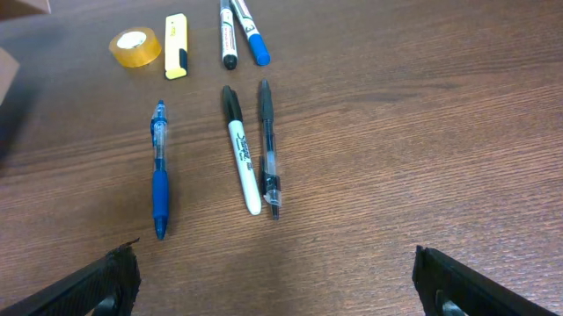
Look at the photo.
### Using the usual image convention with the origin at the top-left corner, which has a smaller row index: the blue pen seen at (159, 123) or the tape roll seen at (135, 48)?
The tape roll

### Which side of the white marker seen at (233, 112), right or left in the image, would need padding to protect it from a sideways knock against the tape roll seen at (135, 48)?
Left

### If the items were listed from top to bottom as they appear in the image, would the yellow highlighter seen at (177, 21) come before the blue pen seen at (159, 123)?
Yes

